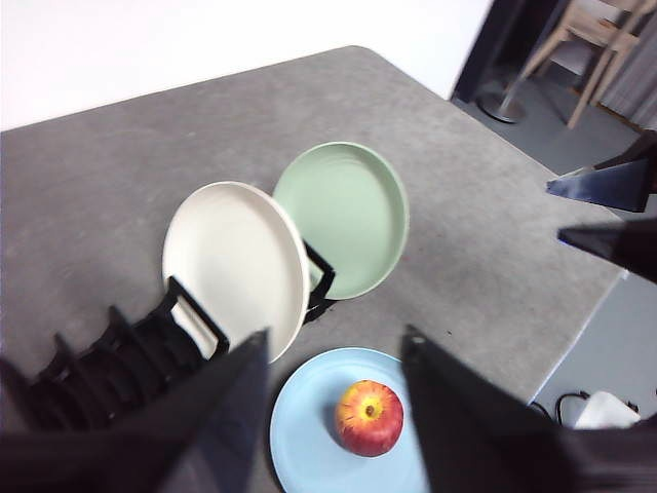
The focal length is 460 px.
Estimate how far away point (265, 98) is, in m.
0.927
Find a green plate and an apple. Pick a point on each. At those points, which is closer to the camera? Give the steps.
Green plate: at (343, 195), depth: about 61.7 cm
Apple: at (368, 410), depth: about 47.5 cm
Compare the depths: 47.5 < 61.7
Closer: apple
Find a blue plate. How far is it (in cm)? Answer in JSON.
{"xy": [311, 461], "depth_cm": 48.4}
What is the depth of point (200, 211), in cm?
51.8
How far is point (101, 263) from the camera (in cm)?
59.6
